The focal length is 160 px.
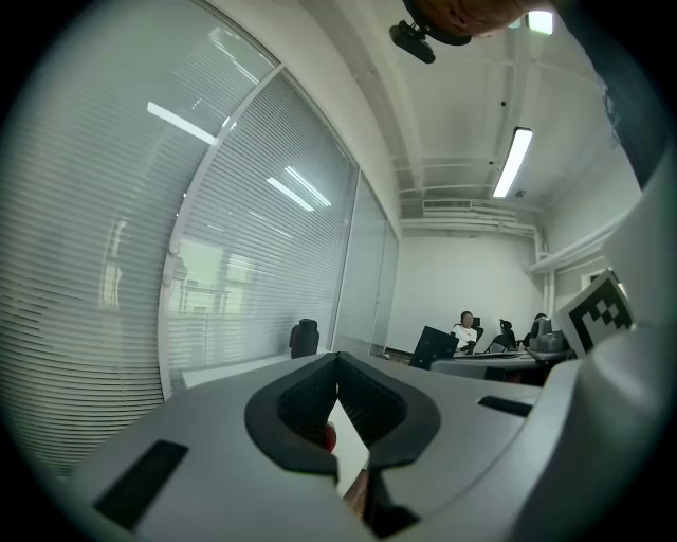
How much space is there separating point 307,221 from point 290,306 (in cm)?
49.9

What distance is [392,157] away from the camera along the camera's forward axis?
230.1 cm

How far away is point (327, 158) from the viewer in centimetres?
102.0

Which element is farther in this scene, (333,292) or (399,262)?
(399,262)

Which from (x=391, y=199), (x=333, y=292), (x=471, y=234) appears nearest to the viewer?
(x=333, y=292)

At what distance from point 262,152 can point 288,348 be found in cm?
102.9

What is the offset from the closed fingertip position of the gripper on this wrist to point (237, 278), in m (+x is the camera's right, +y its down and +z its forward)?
(-0.423, -0.023, 0.481)

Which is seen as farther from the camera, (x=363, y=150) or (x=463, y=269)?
(x=463, y=269)

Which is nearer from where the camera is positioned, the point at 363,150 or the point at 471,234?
the point at 363,150

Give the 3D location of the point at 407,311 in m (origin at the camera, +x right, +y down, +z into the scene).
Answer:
(1.297, 0.756, 2.813)

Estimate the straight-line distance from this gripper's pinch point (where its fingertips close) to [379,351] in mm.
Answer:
2701

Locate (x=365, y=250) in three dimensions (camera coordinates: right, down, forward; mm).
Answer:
(280, -222, 1642)

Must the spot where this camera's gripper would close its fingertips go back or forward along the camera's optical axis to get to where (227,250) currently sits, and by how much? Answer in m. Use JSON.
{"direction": "forward", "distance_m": 0.440}

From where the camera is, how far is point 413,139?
1.830 meters

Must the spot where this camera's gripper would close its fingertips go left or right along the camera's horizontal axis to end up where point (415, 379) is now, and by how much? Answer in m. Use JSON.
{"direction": "right", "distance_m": 0.030}

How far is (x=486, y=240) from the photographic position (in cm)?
252.9

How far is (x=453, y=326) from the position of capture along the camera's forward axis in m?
2.458

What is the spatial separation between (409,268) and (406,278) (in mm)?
222

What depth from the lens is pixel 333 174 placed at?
1.102m

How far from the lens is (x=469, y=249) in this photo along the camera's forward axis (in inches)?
103.72

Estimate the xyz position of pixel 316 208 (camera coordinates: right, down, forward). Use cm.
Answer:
(-13.9, -40.7, 97.4)

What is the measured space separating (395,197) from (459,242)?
5.301 ft

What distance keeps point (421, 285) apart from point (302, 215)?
271.4 cm

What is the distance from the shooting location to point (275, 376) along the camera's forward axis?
7.0 cm

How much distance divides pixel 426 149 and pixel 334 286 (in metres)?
2.565

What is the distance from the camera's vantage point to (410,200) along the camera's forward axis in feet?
9.772

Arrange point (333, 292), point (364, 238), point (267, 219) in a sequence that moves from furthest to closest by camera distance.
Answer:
point (364, 238), point (333, 292), point (267, 219)
